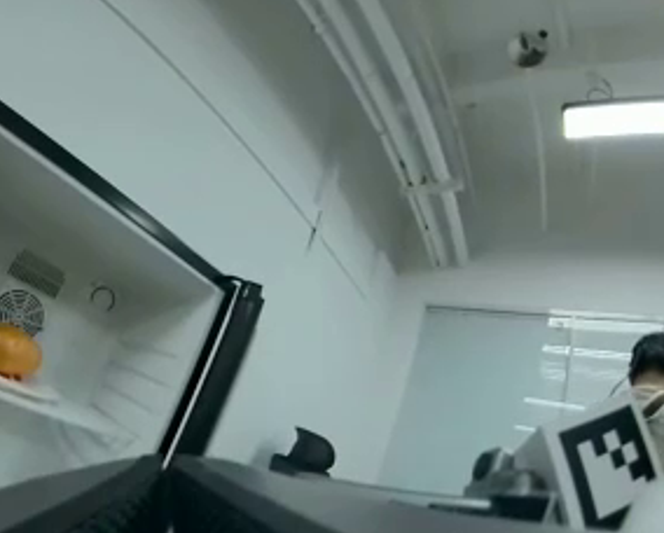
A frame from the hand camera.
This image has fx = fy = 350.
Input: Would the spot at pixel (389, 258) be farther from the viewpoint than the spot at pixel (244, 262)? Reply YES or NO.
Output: YES.
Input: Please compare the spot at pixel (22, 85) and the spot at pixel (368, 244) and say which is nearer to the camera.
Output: The spot at pixel (22, 85).
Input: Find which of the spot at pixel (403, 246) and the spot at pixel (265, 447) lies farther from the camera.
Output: The spot at pixel (403, 246).
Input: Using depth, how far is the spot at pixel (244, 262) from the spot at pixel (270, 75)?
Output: 0.99 m.
